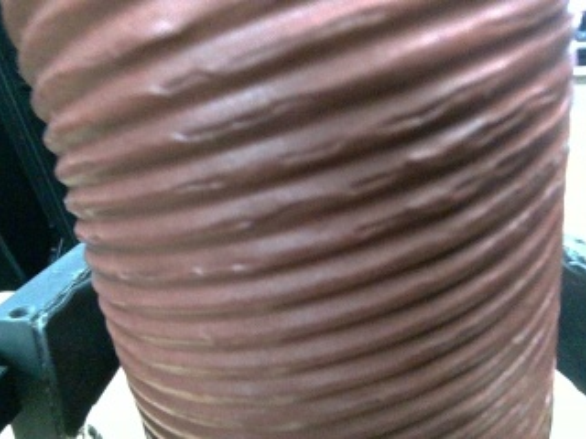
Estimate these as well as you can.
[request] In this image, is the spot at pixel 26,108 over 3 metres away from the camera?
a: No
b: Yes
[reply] a: No
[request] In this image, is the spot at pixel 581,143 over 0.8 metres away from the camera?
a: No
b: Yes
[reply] b: Yes
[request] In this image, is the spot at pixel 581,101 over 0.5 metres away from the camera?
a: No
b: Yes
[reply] b: Yes
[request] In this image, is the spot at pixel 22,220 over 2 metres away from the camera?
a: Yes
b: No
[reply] b: No
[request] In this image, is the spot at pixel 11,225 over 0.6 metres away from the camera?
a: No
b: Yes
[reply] b: Yes
